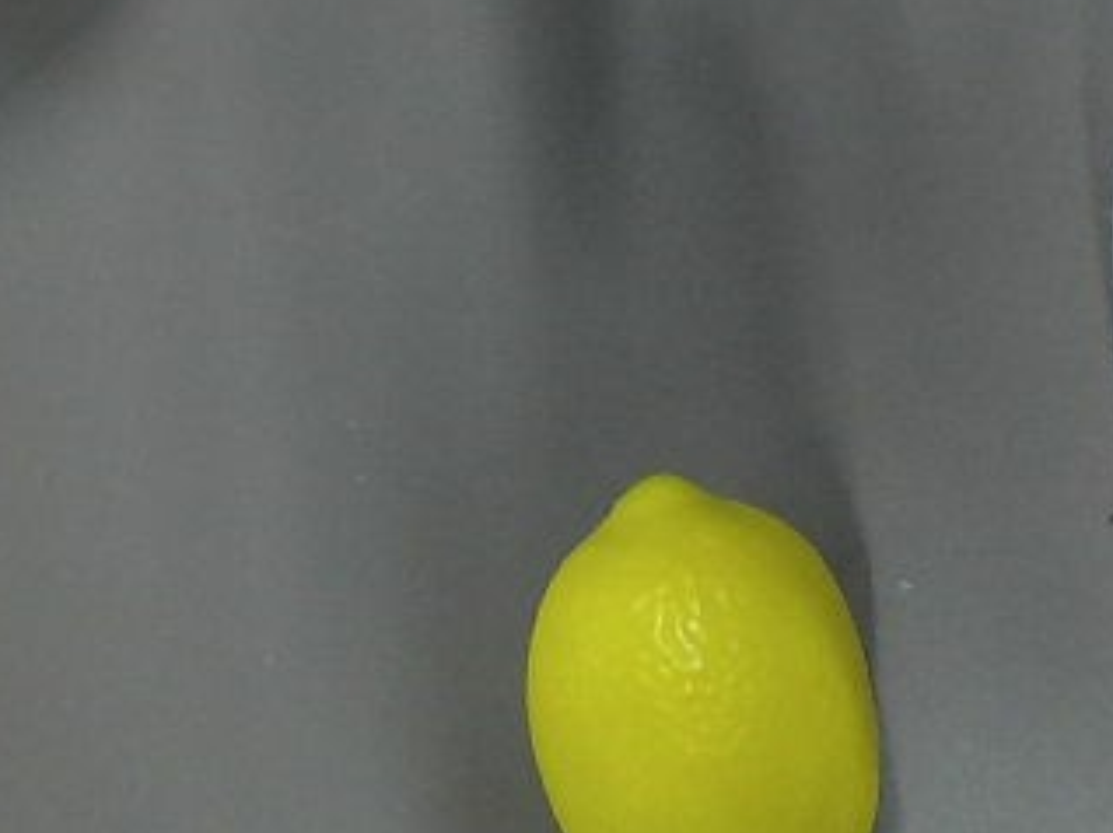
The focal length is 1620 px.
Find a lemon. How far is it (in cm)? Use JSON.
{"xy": [705, 726], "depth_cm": 28.4}
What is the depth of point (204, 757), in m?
0.360
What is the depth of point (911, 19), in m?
0.351
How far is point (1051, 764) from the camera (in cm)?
34.0
